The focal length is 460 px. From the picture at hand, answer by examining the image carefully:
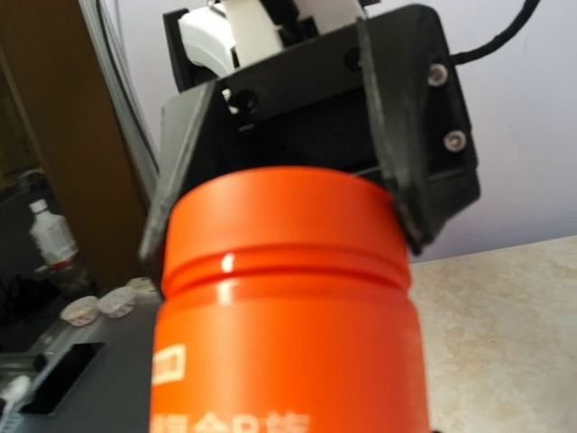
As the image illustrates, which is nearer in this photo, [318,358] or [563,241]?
[318,358]

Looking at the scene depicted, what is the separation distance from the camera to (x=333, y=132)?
151 millimetres

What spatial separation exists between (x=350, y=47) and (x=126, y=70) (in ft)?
2.11

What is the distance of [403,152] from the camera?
0.09m

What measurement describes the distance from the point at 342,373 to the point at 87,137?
152.4 cm

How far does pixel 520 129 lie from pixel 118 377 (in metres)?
0.70

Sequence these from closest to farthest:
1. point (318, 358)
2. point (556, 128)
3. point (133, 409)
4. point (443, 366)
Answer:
point (318, 358)
point (443, 366)
point (133, 409)
point (556, 128)

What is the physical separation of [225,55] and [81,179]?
1.28 m

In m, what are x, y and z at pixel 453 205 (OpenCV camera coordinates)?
(0.053, -0.004, 0.138)

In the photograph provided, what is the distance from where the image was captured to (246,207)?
7.2cm

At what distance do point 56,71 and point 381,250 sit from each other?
1.53 m

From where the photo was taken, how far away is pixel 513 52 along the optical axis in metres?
0.59

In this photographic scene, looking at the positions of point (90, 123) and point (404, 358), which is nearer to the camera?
point (404, 358)

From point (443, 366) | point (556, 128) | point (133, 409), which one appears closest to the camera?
point (443, 366)

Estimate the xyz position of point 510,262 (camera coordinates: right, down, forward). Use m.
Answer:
(0.332, 0.066, 0.632)

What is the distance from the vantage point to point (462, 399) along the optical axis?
0.44 m

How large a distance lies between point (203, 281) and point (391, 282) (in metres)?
0.03

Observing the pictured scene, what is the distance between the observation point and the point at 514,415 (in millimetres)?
400

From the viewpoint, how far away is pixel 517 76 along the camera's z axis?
60.6 centimetres

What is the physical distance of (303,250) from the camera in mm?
69

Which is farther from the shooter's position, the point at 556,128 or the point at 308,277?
the point at 556,128

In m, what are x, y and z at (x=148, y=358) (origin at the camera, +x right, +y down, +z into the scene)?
(-0.203, 0.211, 0.656)

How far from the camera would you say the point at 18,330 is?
261.5 cm
